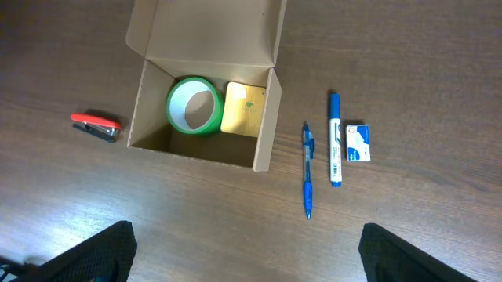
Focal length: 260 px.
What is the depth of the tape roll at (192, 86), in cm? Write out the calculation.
Real span ≈ 9.3 cm
Edge pixels: (166, 106), (223, 106)
Span in pixels = 223 − 166 = 57 px
Depth = focal length × real span ÷ span in pixels = 260 × 9.3 ÷ 57 = 42.4 cm
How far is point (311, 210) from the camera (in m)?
0.390
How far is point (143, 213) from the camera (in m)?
0.461
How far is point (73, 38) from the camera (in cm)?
54.1
